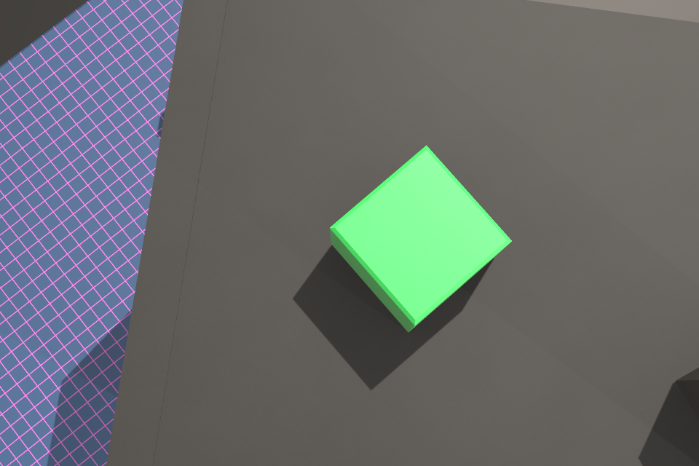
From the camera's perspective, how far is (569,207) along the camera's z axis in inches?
13.86

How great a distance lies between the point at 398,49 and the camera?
0.360m

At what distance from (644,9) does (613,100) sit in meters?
0.102

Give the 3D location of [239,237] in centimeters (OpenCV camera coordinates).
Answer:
(-3.5, 0.1, 35.1)

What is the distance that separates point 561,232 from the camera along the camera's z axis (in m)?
0.351

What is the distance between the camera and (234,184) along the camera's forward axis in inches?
13.90

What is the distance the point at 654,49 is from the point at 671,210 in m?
0.054

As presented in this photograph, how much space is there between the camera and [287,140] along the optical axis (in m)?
0.355

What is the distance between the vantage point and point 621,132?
0.356m

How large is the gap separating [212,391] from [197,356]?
12mm

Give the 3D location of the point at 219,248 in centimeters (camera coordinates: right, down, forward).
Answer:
(-4.2, 0.5, 35.0)

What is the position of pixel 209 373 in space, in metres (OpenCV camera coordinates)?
(-0.044, 0.044, 0.344)

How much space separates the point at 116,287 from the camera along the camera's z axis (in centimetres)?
69.9

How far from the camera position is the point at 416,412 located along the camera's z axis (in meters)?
0.342

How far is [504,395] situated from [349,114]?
0.339 ft

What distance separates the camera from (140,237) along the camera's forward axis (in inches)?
27.72

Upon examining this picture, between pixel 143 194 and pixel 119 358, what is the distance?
10.7cm

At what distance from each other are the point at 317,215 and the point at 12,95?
43.2cm
